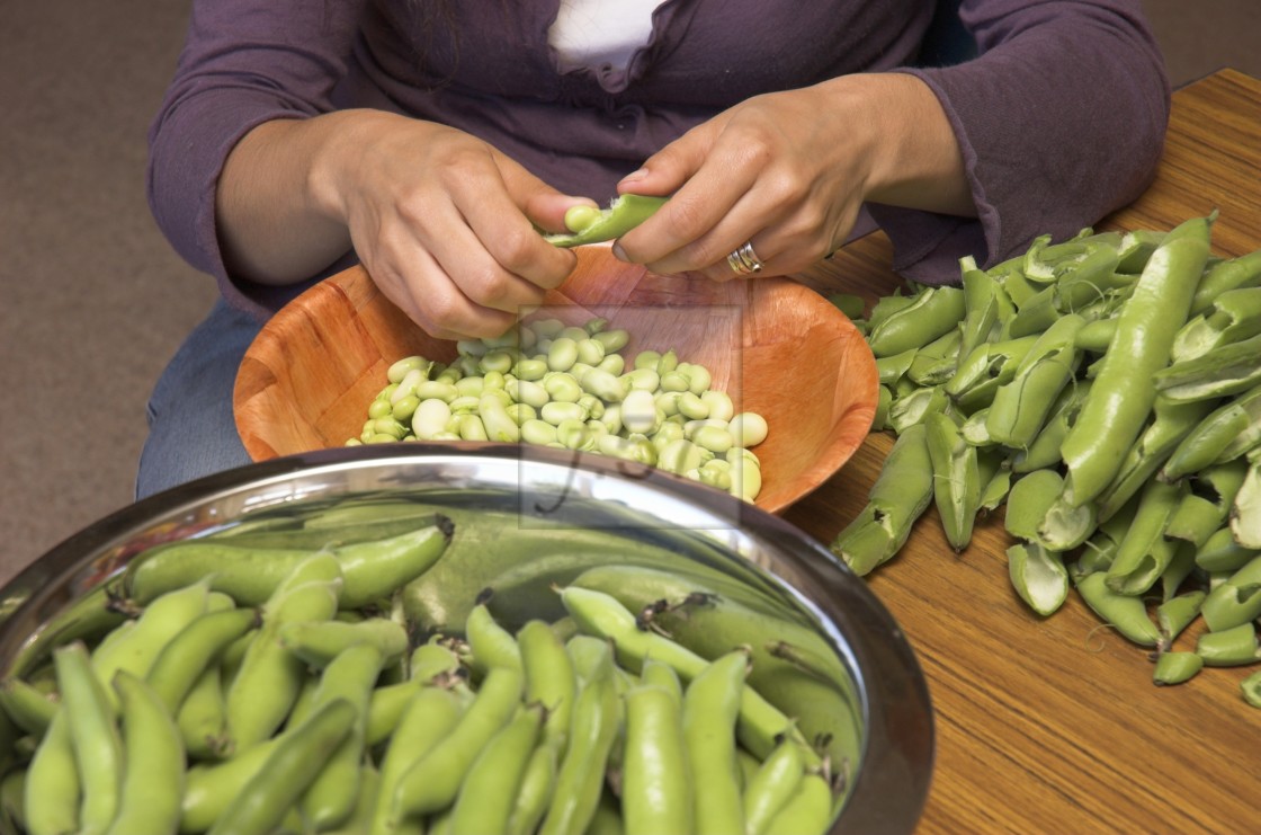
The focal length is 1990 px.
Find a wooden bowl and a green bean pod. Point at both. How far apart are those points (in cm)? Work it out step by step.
Wooden bowl: pixel (658, 312), depth ≈ 98.8 cm
Green bean pod: pixel (277, 562), depth ≈ 73.5 cm
Gap across the image ≈ 17.8 cm
Depth gap = 98.8 − 73.5 = 25.3 cm
Total distance = √(gap across the image² + depth gap²) = √(17.8² + 25.3²) = 30.9 cm
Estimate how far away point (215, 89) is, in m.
1.08
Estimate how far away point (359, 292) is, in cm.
99.1
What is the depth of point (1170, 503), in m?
0.86
